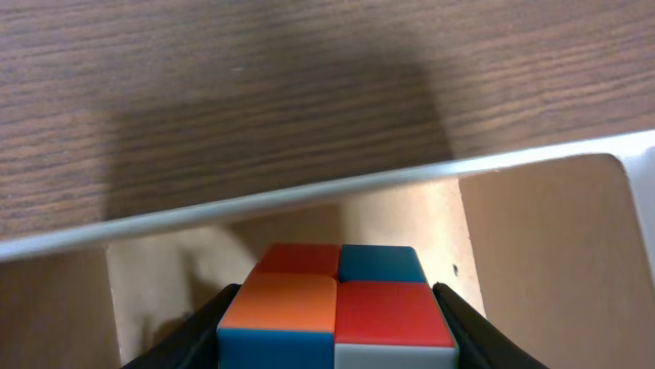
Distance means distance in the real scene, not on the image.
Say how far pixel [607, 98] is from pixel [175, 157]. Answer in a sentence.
It's about 25.2 cm.
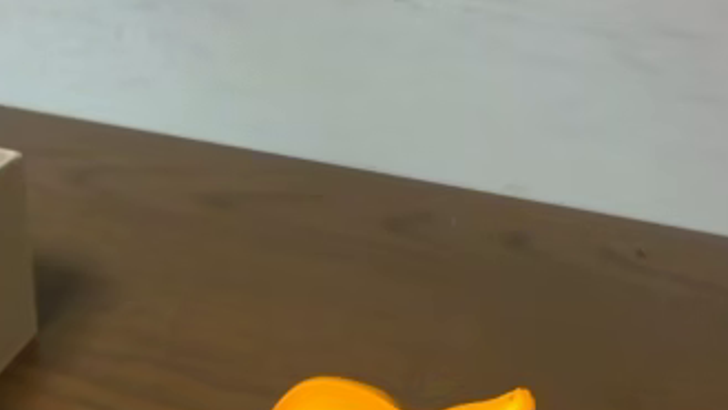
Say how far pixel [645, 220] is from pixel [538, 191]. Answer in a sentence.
It's about 9.4 cm.
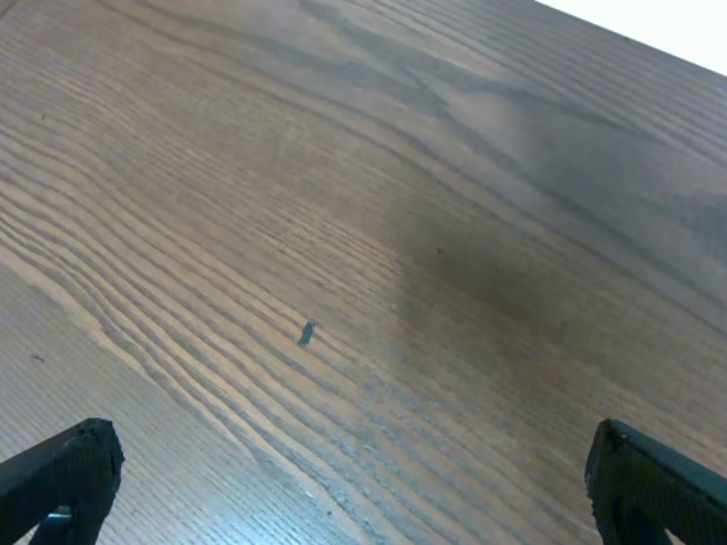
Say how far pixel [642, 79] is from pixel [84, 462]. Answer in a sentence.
It's about 37.4 cm.
